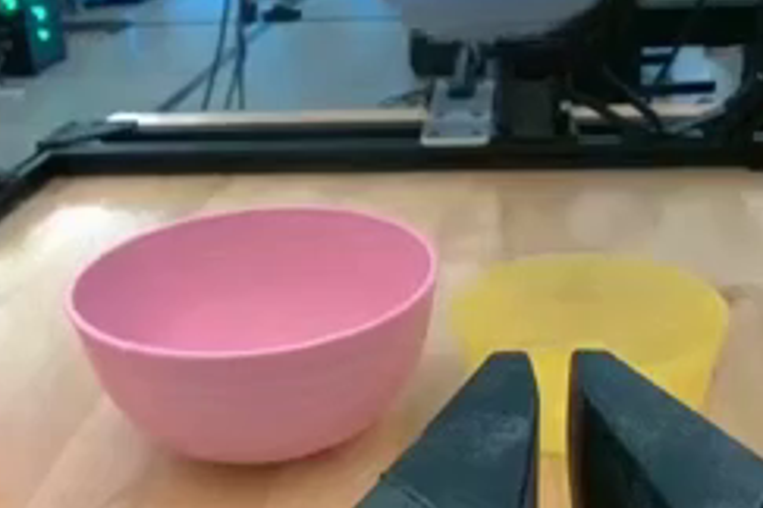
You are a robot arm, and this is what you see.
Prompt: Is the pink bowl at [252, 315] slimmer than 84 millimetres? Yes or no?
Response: No

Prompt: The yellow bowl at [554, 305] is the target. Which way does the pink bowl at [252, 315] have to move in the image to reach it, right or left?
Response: Right

